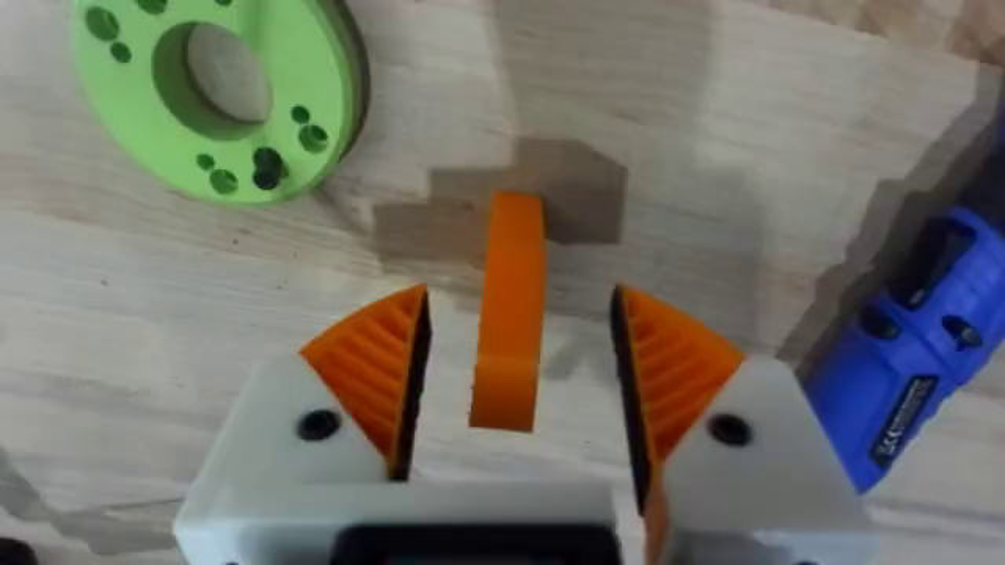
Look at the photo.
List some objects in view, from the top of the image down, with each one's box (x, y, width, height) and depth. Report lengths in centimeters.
green plastic disc: [74, 0, 292, 204]; 18.5 cm
blue power tool: [806, 148, 199, 345]; 20.9 cm
orange plastic block: [470, 193, 76, 239]; 17.1 cm

